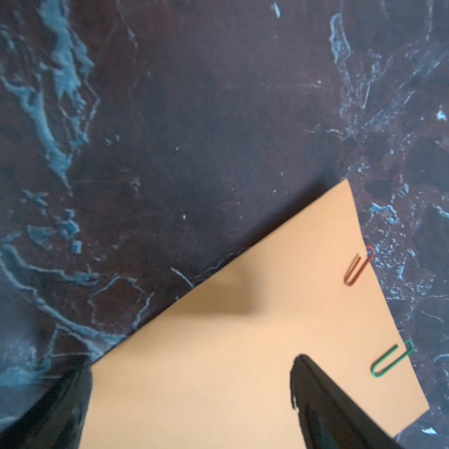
> Is advancing the gripper 0.09 meters enough to take its fingertips past the green paperclip located at [406, 342]? (Y/N)
Y.
> Is the gripper to the left or right of the green paperclip located at [406, 342] in the image?
Left.
